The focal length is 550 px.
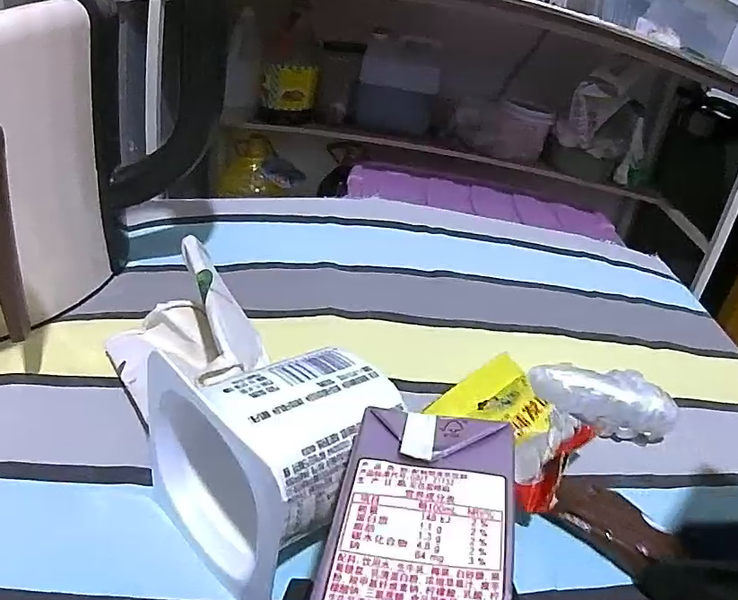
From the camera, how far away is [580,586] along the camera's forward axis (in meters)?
0.154

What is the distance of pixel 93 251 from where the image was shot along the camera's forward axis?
0.269 meters

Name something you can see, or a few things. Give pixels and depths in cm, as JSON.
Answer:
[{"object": "purple paper drink carton", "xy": [420, 560], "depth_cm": 9.2}]

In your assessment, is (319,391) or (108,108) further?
(108,108)

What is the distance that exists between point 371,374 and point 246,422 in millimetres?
46

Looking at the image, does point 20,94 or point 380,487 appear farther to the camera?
point 20,94

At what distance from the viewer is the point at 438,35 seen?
1114 mm

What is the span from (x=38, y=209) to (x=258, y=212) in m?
0.159

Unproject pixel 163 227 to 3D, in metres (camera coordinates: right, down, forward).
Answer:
(-0.131, -0.052, 0.339)

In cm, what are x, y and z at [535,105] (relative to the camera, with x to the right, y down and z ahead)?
(35.7, -45.7, 115.5)

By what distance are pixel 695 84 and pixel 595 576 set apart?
1.345 metres

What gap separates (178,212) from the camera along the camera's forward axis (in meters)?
0.353

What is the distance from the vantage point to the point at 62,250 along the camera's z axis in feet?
0.807

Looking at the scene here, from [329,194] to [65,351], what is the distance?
1.000 meters

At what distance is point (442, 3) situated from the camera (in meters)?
0.834

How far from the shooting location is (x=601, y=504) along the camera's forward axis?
0.579ft

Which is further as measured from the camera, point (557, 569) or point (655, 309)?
point (655, 309)

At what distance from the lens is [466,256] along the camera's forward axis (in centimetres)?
34.6
